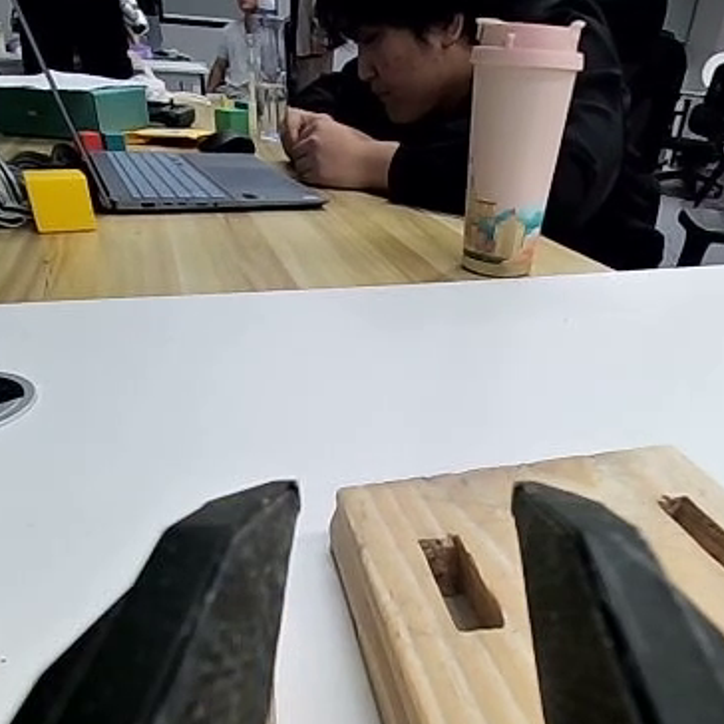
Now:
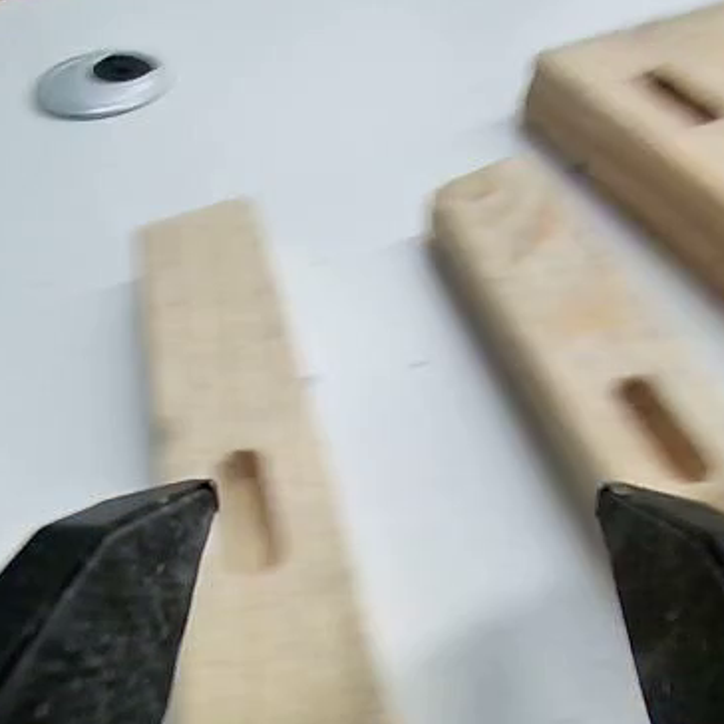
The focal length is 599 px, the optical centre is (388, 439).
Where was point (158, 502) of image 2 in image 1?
on the gripper
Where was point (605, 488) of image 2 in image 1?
on the gripper
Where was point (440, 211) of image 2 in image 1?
hidden
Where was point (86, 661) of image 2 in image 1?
on the gripper
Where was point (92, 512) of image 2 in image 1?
on the gripper
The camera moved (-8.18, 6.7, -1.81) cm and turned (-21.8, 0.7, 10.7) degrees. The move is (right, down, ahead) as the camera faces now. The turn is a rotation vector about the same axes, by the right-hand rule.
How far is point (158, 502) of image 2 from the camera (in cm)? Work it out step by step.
Match in image 1: it moves with the camera, so can't triangulate
Estimated depth ≈ 8.1 cm
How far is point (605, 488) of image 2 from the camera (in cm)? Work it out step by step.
Match in image 1: it moves with the camera, so can't triangulate
Estimated depth ≈ 9.5 cm
